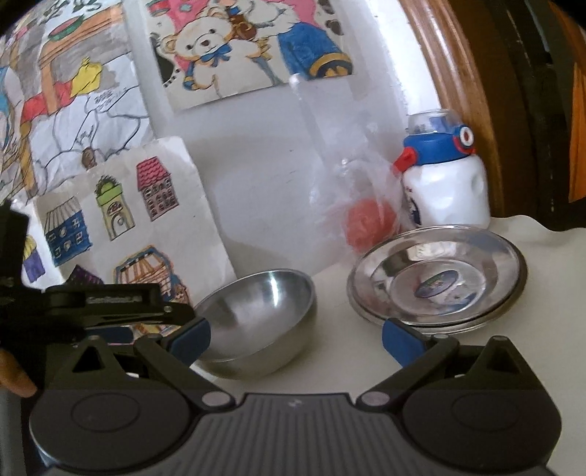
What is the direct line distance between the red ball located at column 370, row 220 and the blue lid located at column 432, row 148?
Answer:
about 11 centimetres
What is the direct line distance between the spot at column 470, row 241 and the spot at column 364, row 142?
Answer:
about 18 centimetres
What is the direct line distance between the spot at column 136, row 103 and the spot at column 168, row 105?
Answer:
about 4 centimetres
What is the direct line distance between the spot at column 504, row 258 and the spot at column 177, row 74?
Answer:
about 38 centimetres
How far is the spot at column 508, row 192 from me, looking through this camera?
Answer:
about 30 centimetres
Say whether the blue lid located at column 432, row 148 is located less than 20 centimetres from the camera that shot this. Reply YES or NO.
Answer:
NO
